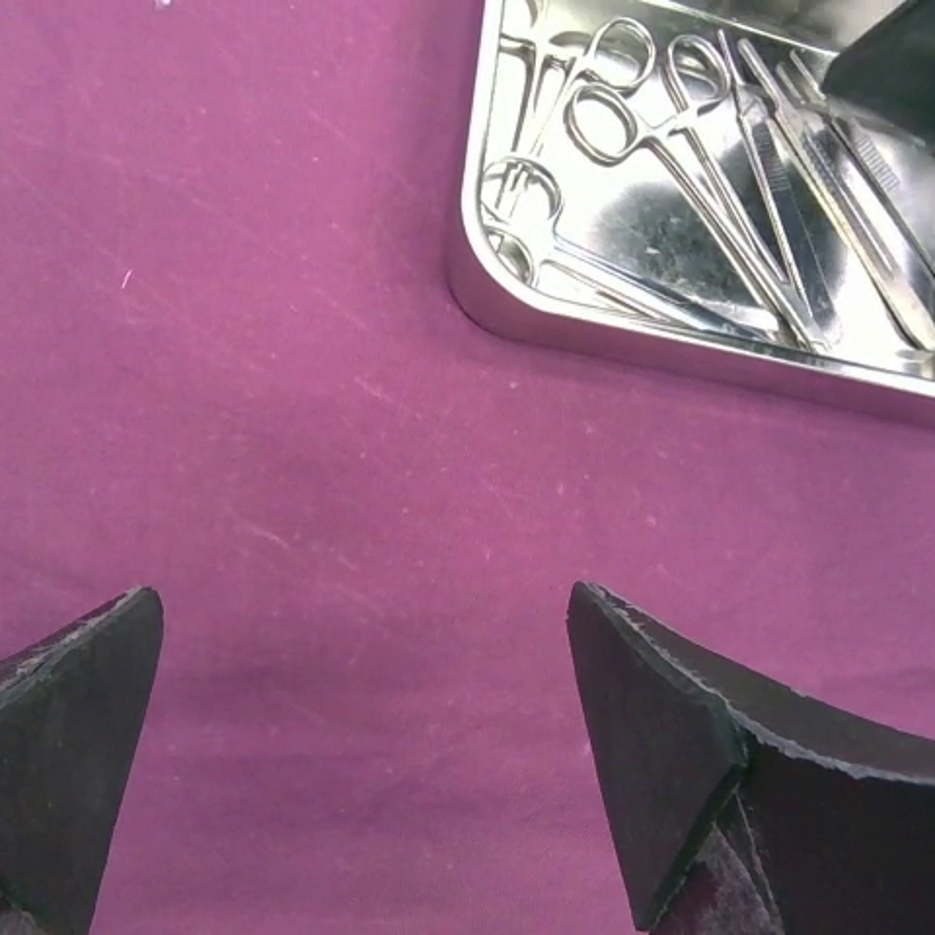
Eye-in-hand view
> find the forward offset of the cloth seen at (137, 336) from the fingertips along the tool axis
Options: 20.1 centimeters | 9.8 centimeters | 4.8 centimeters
9.8 centimeters
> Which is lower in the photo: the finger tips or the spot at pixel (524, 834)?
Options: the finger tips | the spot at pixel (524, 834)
the spot at pixel (524, 834)
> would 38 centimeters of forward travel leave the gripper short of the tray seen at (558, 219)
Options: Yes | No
No
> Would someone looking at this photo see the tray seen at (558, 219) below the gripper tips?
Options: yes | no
no
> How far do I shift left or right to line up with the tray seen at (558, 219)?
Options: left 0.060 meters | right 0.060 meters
right 0.060 meters
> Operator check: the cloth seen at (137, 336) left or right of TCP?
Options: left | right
left
